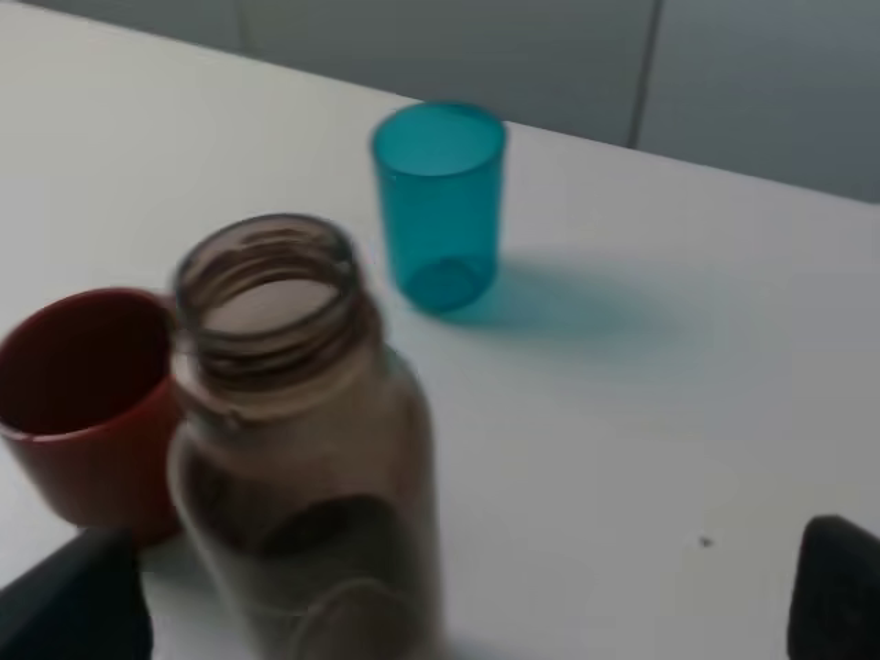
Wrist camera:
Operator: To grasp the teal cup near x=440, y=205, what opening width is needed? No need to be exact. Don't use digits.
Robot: six centimetres
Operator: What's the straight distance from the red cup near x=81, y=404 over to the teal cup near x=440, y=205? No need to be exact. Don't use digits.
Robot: eighteen centimetres
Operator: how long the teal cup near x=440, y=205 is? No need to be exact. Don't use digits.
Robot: eleven centimetres
